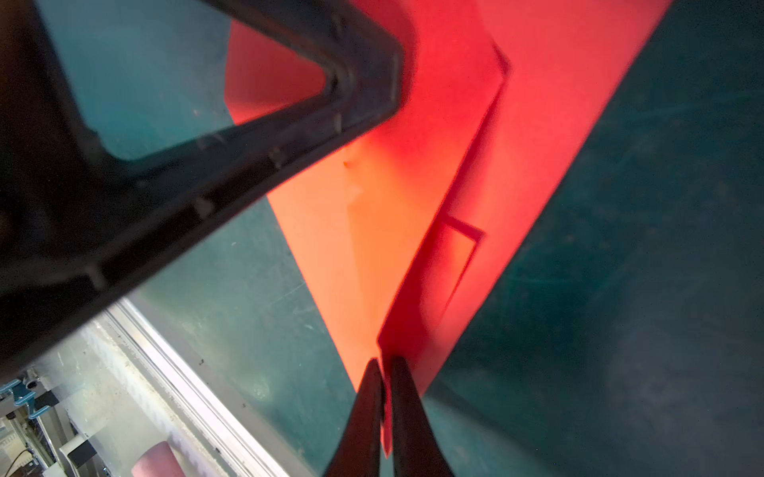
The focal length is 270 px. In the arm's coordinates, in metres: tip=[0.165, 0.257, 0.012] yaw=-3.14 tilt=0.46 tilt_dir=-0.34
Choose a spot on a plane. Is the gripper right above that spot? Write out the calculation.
Plane: pixel (414, 206)
Going straight down, the gripper lands at: (387, 363)
Gap right in the picture ~ 0.009 m
Gap up in the picture ~ 0.059 m
Picture right, in the arm's axes = (cos(yaw), sin(yaw)) = (cos(-3.14), sin(-3.14)) = (-1.000, -0.002)
Picture up, in the arm's axes = (-sin(yaw), cos(yaw)) = (0.002, -1.000)
Move = gap right * picture right + gap up * picture up = 0.009 * (-1.000, -0.002) + 0.059 * (0.002, -1.000) = (-0.009, -0.059) m
Target = tip + move = (0.165, 0.257) + (-0.009, -0.059) = (0.156, 0.198) m
Distance to move = sqrt((-0.009)**2 + (-0.059)**2) = 0.060 m
Lined up (within 0.02 m)? 0.060 >= 0.02, so no
